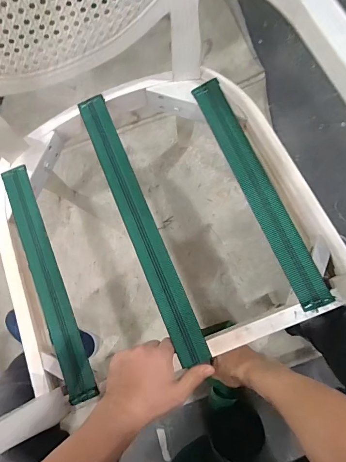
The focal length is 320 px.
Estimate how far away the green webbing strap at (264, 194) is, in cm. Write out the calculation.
Edges: (201, 84), (320, 306)
True span ≈ 39.3 cm
Span in the image = √((320 - 201)² + (306 - 84)²) = 252 px
Depth = focal length × true span / span in the image = 320 × 39.3 / 252 = 49.9 cm
